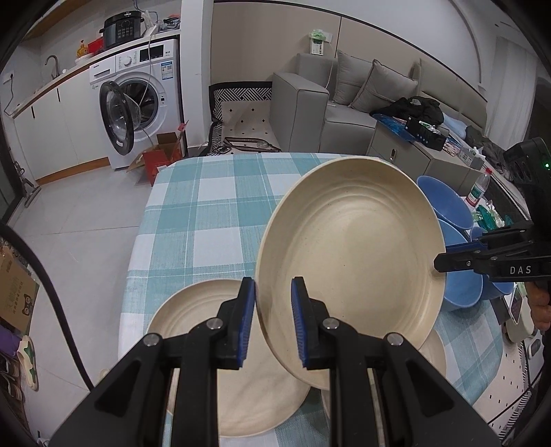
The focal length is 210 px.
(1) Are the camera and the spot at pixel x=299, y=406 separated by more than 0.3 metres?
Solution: nope
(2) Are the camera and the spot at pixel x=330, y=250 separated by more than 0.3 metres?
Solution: nope
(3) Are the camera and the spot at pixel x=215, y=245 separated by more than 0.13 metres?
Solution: yep
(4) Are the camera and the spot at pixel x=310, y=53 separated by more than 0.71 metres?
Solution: yep
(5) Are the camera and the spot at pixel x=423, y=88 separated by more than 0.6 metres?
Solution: yep
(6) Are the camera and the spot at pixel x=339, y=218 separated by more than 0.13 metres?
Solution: yep
